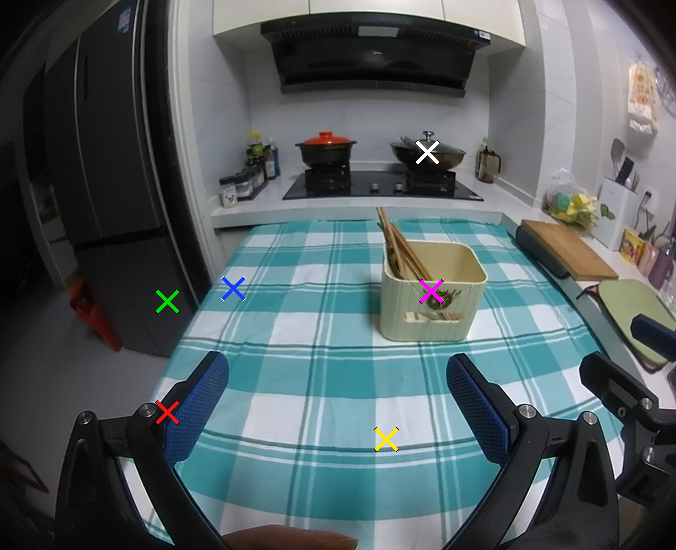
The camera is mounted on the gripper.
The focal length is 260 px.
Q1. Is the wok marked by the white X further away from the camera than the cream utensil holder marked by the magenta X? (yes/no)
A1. Yes.

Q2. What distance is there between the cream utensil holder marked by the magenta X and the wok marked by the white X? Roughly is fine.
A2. 71 cm.

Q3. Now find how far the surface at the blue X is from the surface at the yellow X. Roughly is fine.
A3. 45 cm.

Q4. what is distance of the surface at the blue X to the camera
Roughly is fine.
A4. 56 cm.

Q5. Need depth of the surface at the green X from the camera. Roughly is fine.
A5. 99 cm.

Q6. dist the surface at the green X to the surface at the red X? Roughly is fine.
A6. 115 cm.

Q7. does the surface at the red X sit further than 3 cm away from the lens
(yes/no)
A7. Yes.

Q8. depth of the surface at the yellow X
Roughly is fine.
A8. 28 cm.

